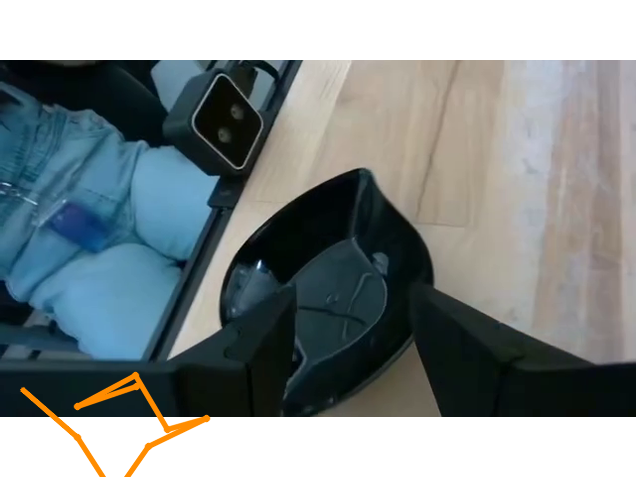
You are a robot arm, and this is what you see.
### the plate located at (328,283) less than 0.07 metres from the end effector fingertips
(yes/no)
Yes.

